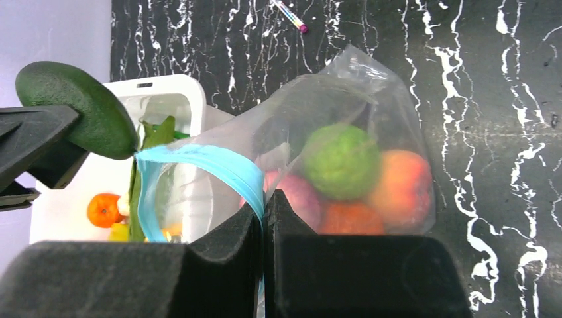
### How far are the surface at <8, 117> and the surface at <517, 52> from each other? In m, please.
They're about 0.451 metres apart.

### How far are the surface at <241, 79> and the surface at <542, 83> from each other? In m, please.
They're about 0.382 metres apart.

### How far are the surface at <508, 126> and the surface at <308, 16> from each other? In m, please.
They're about 0.290 metres apart.

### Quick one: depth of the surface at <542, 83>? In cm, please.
The camera is 28.0 centimetres from the surface at <542, 83>.

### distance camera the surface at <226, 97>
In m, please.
Somewhere near 0.490 metres.

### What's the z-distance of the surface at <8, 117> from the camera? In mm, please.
Roughly 200 millimetres.

